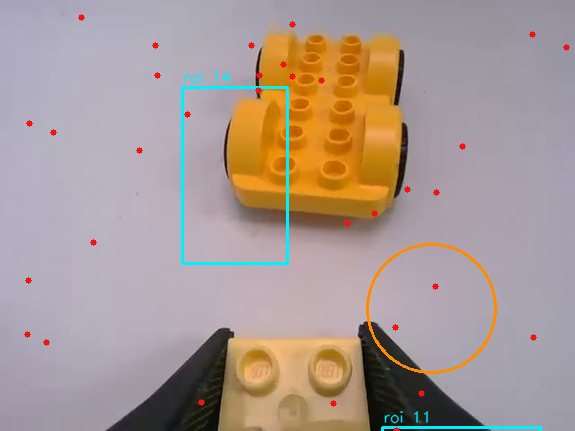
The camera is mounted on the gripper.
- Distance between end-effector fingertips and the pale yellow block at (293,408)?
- 2.0 cm
